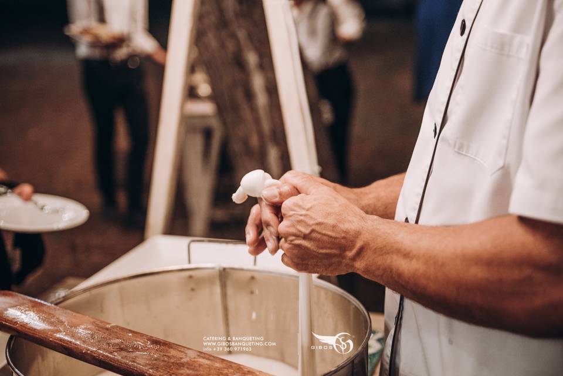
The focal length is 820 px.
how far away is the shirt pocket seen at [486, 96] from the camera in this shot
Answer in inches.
32.5
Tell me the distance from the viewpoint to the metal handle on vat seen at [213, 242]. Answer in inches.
46.2
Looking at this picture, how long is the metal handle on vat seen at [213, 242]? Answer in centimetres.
9.6
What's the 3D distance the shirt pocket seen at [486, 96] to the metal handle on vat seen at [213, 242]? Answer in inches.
19.4
